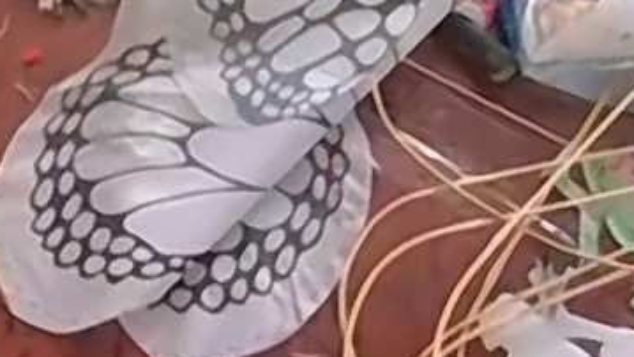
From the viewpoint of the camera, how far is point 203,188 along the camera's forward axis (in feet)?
2.256

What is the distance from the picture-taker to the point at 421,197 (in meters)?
0.680

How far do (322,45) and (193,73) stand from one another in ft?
0.310

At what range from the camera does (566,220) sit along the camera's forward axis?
68.5 cm

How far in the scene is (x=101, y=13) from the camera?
0.783 m

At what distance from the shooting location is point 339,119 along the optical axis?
0.714 m

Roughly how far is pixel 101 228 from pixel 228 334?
0.116 m

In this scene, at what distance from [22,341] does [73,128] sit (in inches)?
6.19

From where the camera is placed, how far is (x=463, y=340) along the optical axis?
0.635 metres

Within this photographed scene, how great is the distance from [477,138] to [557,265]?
0.112 metres

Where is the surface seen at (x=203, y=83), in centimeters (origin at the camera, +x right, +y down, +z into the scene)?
(-8.0, -6.7, 72.8)

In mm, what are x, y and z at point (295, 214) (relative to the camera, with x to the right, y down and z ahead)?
(-14, 24, 694)

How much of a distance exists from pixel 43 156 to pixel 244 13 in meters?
0.174

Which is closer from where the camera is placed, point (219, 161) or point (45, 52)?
point (219, 161)

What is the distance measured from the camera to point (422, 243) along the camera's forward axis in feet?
2.242

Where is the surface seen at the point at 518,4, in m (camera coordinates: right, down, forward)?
(0.151, -0.130, 0.755)

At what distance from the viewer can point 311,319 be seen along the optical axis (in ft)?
2.184

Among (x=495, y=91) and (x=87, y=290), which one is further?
(x=495, y=91)

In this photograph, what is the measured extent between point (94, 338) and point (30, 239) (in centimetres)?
8.9

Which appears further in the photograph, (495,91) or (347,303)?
(495,91)

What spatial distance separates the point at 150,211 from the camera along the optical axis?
68.6 cm
